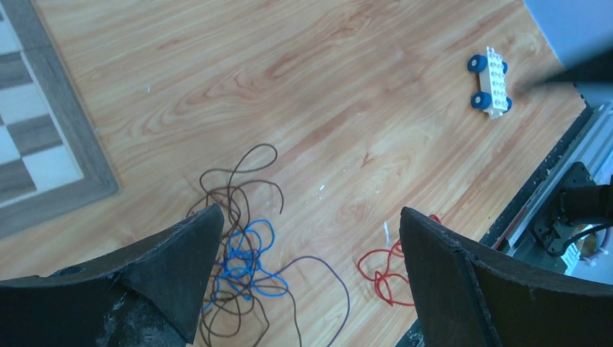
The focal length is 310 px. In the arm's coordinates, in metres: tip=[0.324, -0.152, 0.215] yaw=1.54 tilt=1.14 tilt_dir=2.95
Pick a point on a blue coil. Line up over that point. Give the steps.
Blue coil: at (249, 264)
Where the gripper would land: (247, 231)
Error right in the image ≈ 0.004 m
Error up in the image ≈ -0.034 m
Image right, in the arm's axes = (cos(yaw), sin(yaw)) = (cos(1.54), sin(1.54)) = (0.031, 1.000)
Image up, in the arm's axes = (-sin(yaw), cos(yaw)) = (-1.000, 0.031)
Move = error right × image right + error up × image up = 0.004 × (0.031, 1.000) + (-0.034) × (-1.000, 0.031) = (0.034, 0.003) m
Target = tip + move = (0.324, -0.152) + (0.034, 0.003) = (0.358, -0.149) m
Length of the move = √(0.034² + 0.003²) = 0.034 m
Lined up before the move (within 0.02 m)? 0.034 ≥ 0.02, so no
